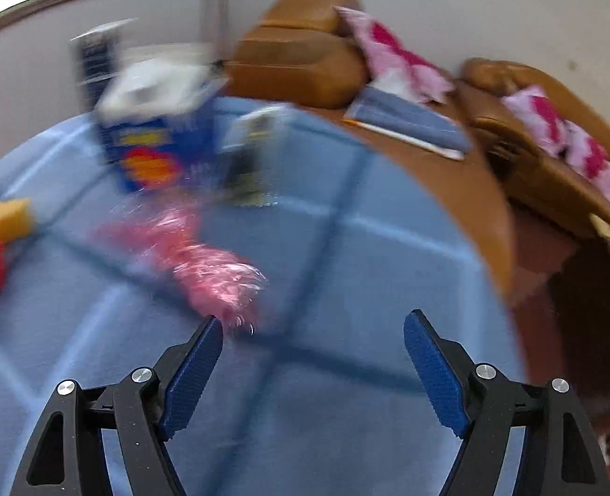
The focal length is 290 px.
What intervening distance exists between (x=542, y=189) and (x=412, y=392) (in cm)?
178.6

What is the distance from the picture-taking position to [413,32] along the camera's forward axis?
5.297 feet

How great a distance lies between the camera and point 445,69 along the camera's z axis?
68.88 inches

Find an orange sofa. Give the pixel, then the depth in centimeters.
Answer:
[305,56], 79.2 centimeters

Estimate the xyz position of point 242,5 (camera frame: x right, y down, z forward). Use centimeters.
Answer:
(-50.5, -190.8, 164.0)

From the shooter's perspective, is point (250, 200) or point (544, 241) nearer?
point (250, 200)

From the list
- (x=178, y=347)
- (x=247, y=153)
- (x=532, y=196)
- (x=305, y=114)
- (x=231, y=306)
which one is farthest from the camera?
(x=532, y=196)

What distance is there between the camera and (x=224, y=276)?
0.524 feet

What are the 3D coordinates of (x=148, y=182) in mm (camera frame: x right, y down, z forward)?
(-119, -49, 192)

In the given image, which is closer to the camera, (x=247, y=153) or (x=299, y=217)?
(x=299, y=217)

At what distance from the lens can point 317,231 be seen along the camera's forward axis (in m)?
0.196

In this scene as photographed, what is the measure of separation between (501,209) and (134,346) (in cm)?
85.2

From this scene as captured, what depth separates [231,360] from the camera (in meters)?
0.135

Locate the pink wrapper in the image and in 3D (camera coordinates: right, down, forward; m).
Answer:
(211, 262), at (-0.055, 0.009, 0.166)

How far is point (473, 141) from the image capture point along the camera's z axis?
1023 mm

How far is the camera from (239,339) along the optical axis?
0.143 m

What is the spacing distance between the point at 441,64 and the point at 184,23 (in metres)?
1.965

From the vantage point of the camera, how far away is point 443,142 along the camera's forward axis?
77.9cm

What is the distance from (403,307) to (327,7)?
122.5 cm
